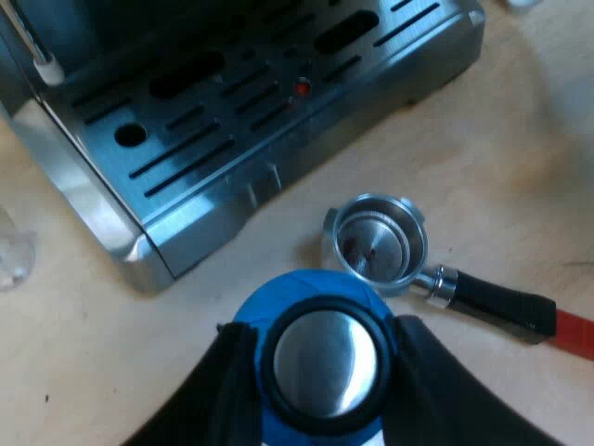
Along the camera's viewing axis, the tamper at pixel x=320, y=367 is 97 millimeters out.
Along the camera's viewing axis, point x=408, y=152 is 432 millimeters out.
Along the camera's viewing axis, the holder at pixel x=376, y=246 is 349 millimeters out.
